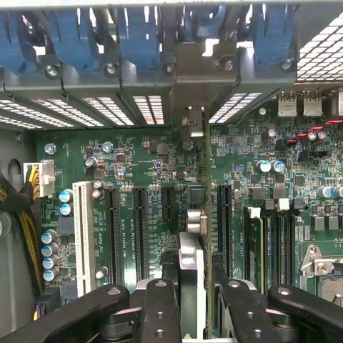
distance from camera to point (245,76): 100 mm
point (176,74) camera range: 100 mm
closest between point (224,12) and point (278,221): point (224,12)
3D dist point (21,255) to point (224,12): 194 mm
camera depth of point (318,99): 191 mm
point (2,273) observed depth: 173 mm
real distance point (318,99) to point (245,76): 119 mm
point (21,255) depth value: 194 mm
